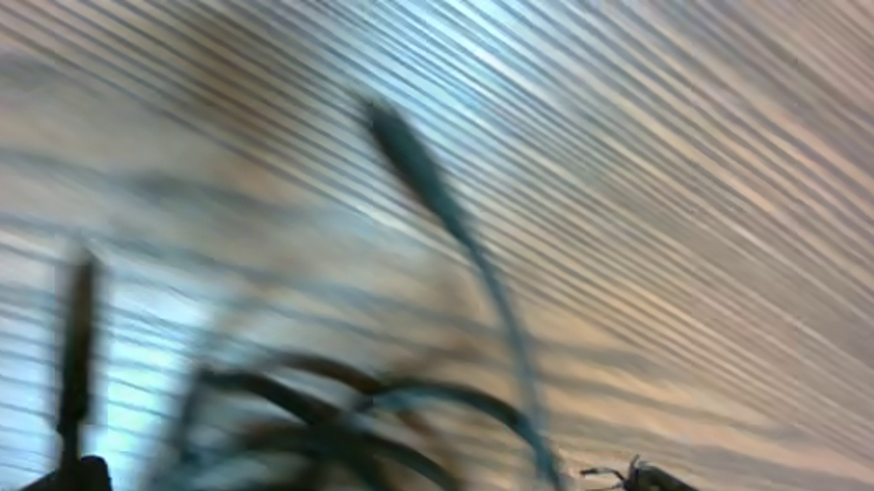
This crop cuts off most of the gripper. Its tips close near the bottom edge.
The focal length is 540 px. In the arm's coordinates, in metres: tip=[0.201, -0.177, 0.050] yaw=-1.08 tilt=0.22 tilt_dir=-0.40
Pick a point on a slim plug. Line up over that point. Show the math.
Slim plug: pixel (398, 135)
Spot straight below the gripper: (334, 351)
Gap right in the image: about 0.017 m
Gap up in the image: about 0.058 m
Image right, in the arm's axes = (cos(yaw), sin(yaw)) = (cos(-1.08), sin(-1.08)) = (0.471, -0.882)
Image up, in the arm's axes = (-sin(yaw), cos(yaw)) = (0.882, 0.471)
Move = gap right * image right + gap up * image up = 0.017 * (0.471, -0.882) + 0.058 * (0.882, 0.471) = (0.059, 0.012) m
New position = tip + move = (0.201, -0.177) + (0.059, 0.012) = (0.260, -0.165) m
Length of the move = sqrt(0.059^2 + 0.012^2) = 0.060 m
Lined up already (within 0.02 m)? 0.060 >= 0.02, so no
